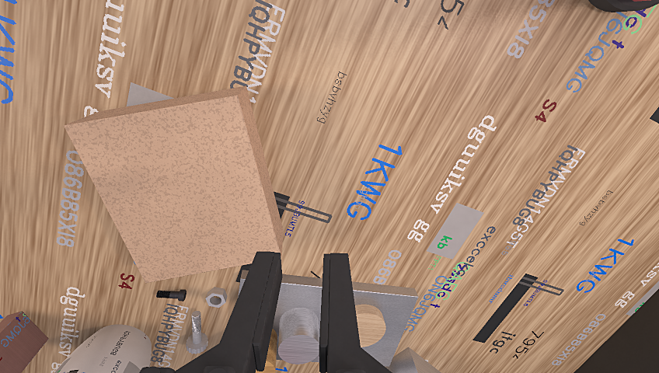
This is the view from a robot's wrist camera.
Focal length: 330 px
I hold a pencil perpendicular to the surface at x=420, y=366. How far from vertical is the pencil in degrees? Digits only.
89
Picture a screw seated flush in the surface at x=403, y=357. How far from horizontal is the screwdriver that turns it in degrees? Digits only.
0
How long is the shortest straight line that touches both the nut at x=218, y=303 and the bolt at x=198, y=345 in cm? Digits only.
1.4
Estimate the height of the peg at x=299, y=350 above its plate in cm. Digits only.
3.7
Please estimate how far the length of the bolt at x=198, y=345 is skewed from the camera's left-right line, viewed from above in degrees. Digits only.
82
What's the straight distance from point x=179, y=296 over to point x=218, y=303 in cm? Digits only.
4.2
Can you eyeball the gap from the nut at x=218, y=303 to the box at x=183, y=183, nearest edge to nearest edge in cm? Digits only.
5.7
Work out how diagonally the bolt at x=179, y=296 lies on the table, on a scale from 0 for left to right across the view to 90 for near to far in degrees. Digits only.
9
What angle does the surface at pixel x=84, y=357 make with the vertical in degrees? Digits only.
7
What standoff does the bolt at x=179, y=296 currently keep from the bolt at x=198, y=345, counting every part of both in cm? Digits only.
1.8
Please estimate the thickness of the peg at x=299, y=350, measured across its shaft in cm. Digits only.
4.5
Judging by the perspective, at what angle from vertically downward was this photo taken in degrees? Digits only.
26
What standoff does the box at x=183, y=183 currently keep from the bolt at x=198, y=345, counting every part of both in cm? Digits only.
7.9
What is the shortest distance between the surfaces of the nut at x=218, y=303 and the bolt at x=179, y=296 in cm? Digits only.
2.3
